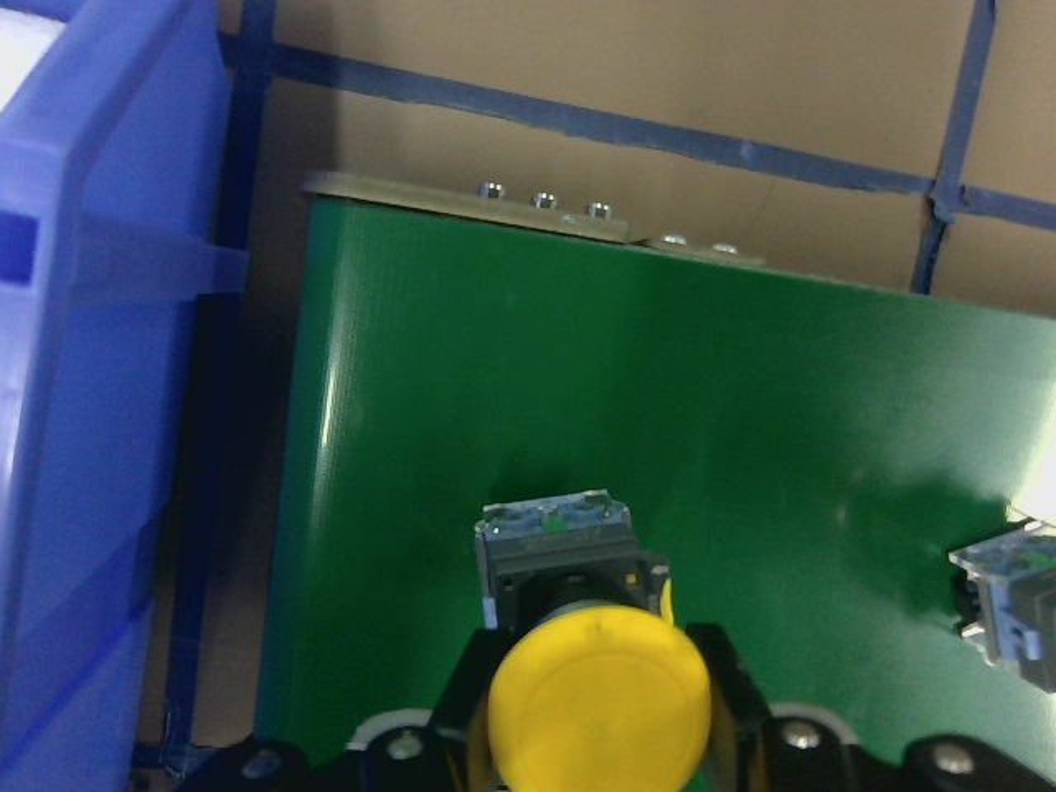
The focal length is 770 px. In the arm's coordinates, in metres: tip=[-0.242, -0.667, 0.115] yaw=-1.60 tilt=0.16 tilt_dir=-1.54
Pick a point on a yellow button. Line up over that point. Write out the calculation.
Yellow button: at (598, 693)
Spot straight below the gripper: (591, 673)
Gap right in the picture ≈ -0.007 m
Gap up in the picture ≈ 0.015 m (as if seen from straight overhead; perspective puts the point's pixel below the landing spot)
Picture right, in the arm's axes = (cos(yaw), sin(yaw)) = (cos(-1.60), sin(-1.60)) = (-0.029, -1.000)
Picture up, in the arm's axes = (-sin(yaw), cos(yaw)) = (1.000, -0.029)
Move = gap right × picture right + gap up × picture up = -0.007 × (-0.029, -1.000) + 0.015 × (1.000, -0.029) = (0.015, 0.007) m
Goal = tip + move = (-0.242, -0.667) + (0.015, 0.007) = (-0.227, -0.660) m
Length of the move = √(0.015² + 0.007²) = 0.017 m
Lined up to begin with (within 0.02 m)? 0.017 < 0.02, so yes
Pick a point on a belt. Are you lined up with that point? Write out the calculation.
Belt: at (693, 429)
Spot straight below the gripper: (591, 673)
Gap right in the picture ≈ 0.039 m
Gap up in the picture ≈ 0.043 m
Picture right, in the arm's axes = (cos(yaw), sin(yaw)) = (cos(-1.60), sin(-1.60)) = (-0.029, -1.000)
Picture up, in the arm's axes = (-sin(yaw), cos(yaw)) = (1.000, -0.029)
Move = gap right × picture right + gap up × picture up = 0.039 × (-0.029, -1.000) + 0.043 × (1.000, -0.029) = (0.042, -0.040) m
Goal = tip + move = (-0.242, -0.667) + (0.042, -0.040) = (-0.200, -0.707) m
Length of the move = √(0.042² + (-0.040)²) = 0.058 m
Lined up (within 0.02 m)? 0.058 ≥ 0.02, so no
